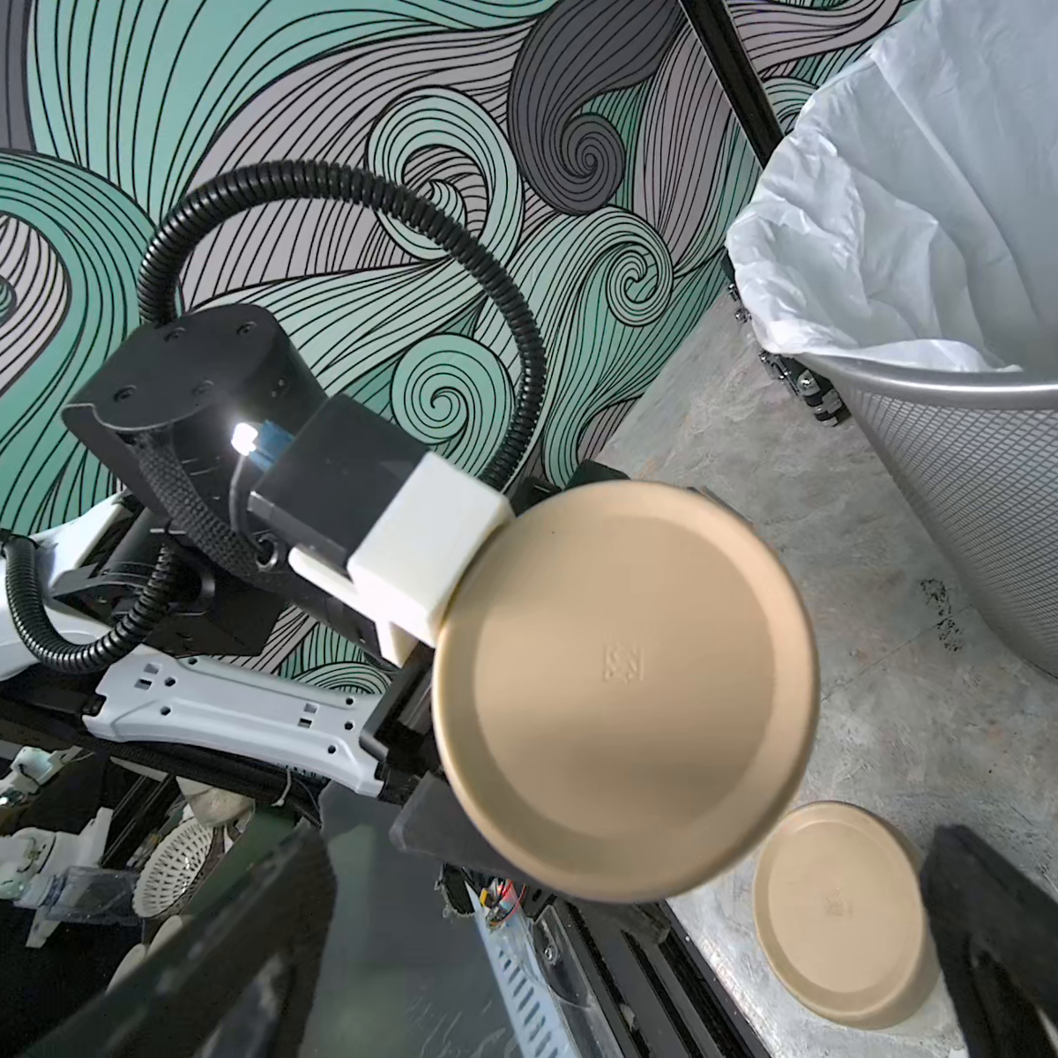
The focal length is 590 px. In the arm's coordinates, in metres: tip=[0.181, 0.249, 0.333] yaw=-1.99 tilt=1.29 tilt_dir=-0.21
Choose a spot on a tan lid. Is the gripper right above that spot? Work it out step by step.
Tan lid: pixel (622, 674)
Going straight down, the gripper lands at: (683, 892)
Error right in the picture ≈ -0.002 m
Error up in the picture ≈ 0.033 m
Picture right, in the arm's axes = (cos(yaw), sin(yaw)) = (cos(-1.99), sin(-1.99)) = (-0.407, -0.913)
Picture up, in the arm's axes = (-sin(yaw), cos(yaw)) = (0.913, -0.407)
Move = error right × picture right + error up × picture up = -0.002 × (-0.407, -0.913) + 0.033 × (0.913, -0.407) = (0.031, -0.012) m
Goal = tip + move = (0.181, 0.249) + (0.031, -0.012) = (0.212, 0.237) m
Distance to move = √(0.031² + (-0.012)²) = 0.033 m
Lined up (within 0.02 m)? 0.033 ≥ 0.02, so no
